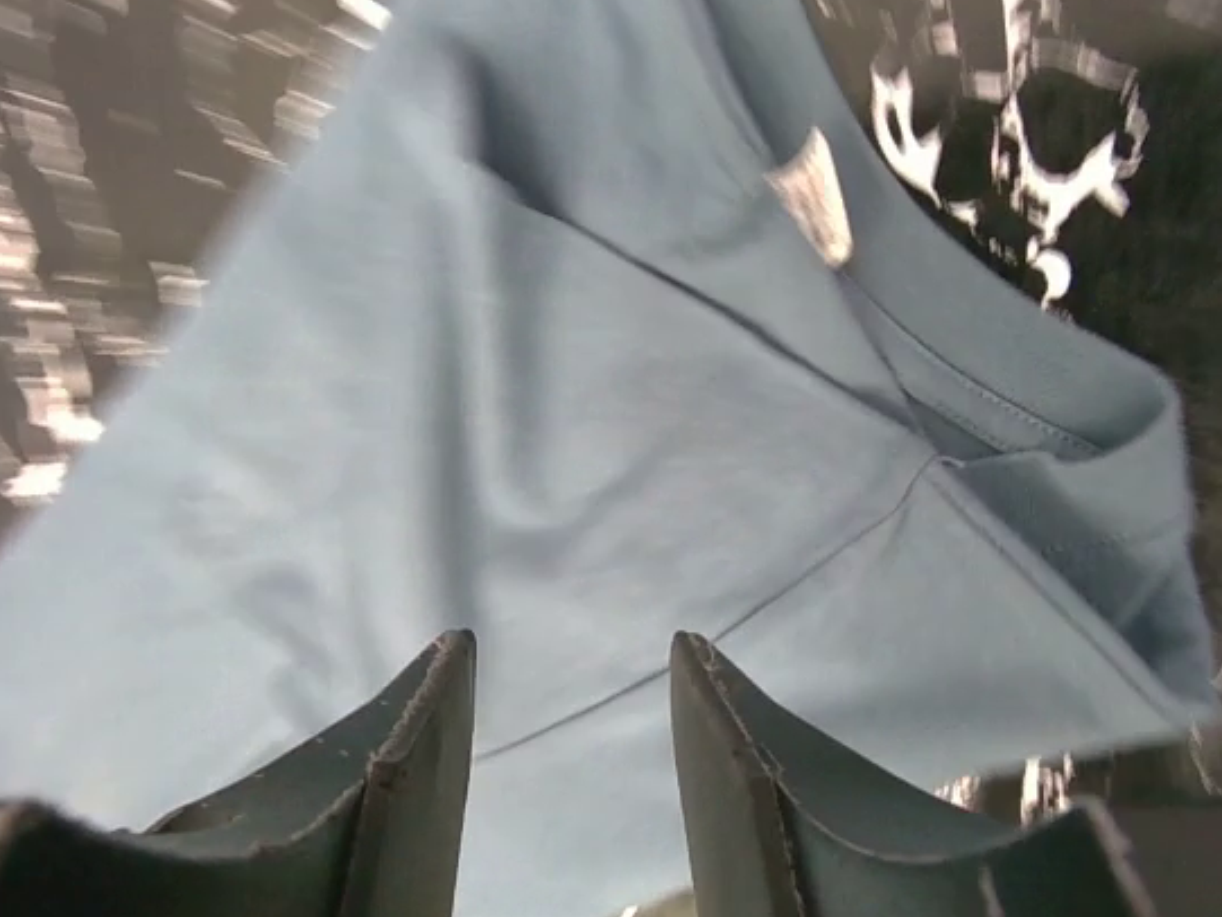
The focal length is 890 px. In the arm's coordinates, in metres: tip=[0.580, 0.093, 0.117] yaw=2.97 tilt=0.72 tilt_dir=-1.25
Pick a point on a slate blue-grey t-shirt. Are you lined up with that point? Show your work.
Slate blue-grey t-shirt: at (522, 376)
Going straight down, the gripper lands at: (722, 515)
Gap right in the picture ~ -0.058 m
Gap up in the picture ~ 0.037 m
Picture right, in the arm's axes = (cos(yaw), sin(yaw)) = (cos(2.97), sin(2.97)) = (-0.985, 0.171)
Picture up, in the arm's axes = (-sin(yaw), cos(yaw)) = (-0.171, -0.985)
Move = gap right * picture right + gap up * picture up = -0.058 * (-0.985, 0.171) + 0.037 * (-0.171, -0.985) = (0.051, -0.046) m
Goal = tip + move = (0.580, 0.093) + (0.051, -0.046) = (0.631, 0.047) m
Length of the move = sqrt(0.051**2 + (-0.046)**2) = 0.069 m
Lined up (within 0.02 m)? 0.069 >= 0.02, so no
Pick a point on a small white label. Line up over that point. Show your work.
Small white label: at (809, 190)
Going straight down, the gripper lands at: (722, 515)
Gap right in the picture ~ 0.020 m
Gap up in the picture ~ 0.083 m
Picture right, in the arm's axes = (cos(yaw), sin(yaw)) = (cos(2.97), sin(2.97)) = (-0.985, 0.171)
Picture up, in the arm's axes = (-sin(yaw), cos(yaw)) = (-0.171, -0.985)
Move = gap right * picture right + gap up * picture up = 0.020 * (-0.985, 0.171) + 0.083 * (-0.171, -0.985) = (-0.034, -0.078) m
Goal = tip + move = (0.580, 0.093) + (-0.034, -0.078) = (0.546, 0.015) m
Length of the move = sqrt((-0.034)**2 + (-0.078)**2) = 0.085 m
Lined up before the move (within 0.02 m)? 0.085 >= 0.02, so no
